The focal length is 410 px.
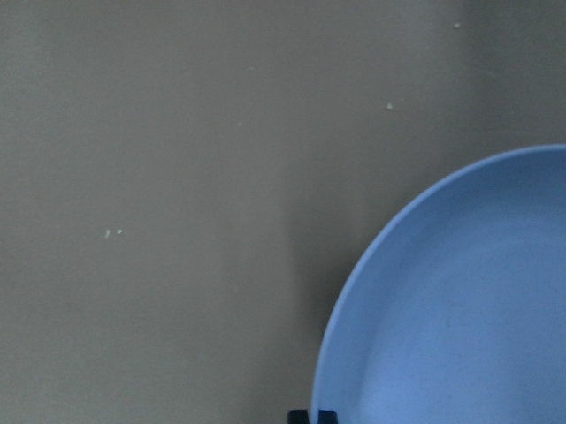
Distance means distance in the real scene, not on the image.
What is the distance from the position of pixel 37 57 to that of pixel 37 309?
11.0cm

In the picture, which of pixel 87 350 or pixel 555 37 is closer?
pixel 87 350

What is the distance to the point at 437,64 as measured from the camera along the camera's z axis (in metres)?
0.195

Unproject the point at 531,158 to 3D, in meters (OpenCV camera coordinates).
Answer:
(0.105, -0.024, 0.174)

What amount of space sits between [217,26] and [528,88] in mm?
151

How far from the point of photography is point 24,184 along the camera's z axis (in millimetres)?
177

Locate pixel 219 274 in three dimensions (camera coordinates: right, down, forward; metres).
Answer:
(-0.028, 0.026, 0.182)

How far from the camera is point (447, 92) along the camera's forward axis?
0.195 m

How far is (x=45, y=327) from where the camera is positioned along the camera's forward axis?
175mm

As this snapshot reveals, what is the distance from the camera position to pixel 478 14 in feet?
0.651

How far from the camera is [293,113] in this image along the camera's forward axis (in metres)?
0.189

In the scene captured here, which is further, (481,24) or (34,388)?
(481,24)

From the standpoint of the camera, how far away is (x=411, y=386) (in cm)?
17.8

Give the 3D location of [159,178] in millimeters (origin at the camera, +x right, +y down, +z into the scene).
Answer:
(-55, -16, 182)

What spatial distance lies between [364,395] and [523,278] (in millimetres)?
88

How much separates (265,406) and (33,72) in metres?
0.179

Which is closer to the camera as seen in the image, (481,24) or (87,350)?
(87,350)

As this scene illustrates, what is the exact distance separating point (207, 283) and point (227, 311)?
1.5 cm

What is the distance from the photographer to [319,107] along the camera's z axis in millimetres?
190

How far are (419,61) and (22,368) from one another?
0.734ft

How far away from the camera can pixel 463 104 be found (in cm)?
19.5
